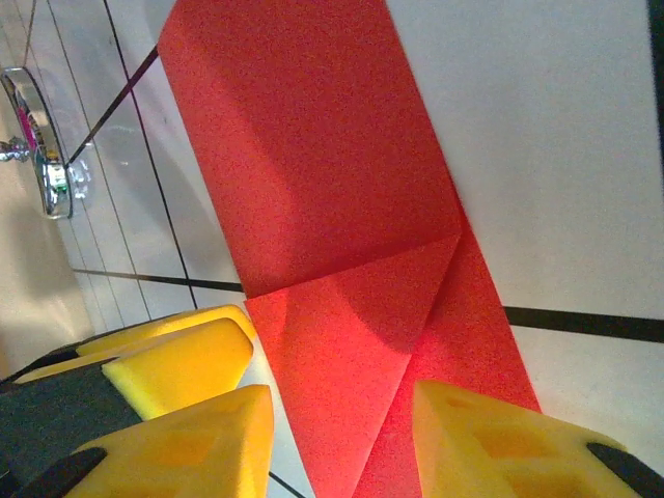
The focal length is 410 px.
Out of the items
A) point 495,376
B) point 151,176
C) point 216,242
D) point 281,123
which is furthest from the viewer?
point 151,176

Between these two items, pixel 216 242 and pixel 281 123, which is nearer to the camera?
pixel 281 123

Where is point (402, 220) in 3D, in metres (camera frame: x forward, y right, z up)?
(0.094, 0.016, 0.008)

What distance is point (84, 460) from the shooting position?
0.061 meters

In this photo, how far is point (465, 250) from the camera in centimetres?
8.4

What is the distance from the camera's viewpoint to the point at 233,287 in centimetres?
17.4

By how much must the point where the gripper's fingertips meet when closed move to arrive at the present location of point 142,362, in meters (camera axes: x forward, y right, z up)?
(0.014, -0.052, 0.006)

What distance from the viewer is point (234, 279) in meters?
0.171

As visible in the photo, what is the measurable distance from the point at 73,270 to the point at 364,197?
546mm

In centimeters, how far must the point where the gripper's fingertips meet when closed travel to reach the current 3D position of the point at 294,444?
9.6

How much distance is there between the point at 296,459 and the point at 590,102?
0.558 ft

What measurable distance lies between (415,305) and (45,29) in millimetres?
336

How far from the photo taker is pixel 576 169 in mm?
65

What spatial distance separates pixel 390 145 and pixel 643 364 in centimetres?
6.2

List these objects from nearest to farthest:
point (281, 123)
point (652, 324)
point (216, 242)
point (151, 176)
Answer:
1. point (652, 324)
2. point (281, 123)
3. point (216, 242)
4. point (151, 176)

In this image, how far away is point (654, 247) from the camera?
60mm

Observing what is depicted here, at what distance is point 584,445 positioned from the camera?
0.062 meters

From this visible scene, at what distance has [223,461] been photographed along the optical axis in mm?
61

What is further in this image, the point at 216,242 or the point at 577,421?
the point at 216,242

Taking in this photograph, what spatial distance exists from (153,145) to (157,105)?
23mm

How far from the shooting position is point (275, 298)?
14.4 cm

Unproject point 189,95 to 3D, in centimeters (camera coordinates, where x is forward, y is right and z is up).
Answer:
(15.4, -5.4, 5.9)

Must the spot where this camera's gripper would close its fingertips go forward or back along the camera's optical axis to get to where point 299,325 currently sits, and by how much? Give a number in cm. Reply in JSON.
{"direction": "forward", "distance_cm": 4.3}

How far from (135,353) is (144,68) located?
0.131m

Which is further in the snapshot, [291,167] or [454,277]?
[291,167]

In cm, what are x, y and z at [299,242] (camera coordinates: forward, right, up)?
(12.7, -1.0, 0.3)

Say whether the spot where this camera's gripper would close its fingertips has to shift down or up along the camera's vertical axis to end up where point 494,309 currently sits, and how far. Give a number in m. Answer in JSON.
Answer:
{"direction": "up", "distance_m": 0.023}
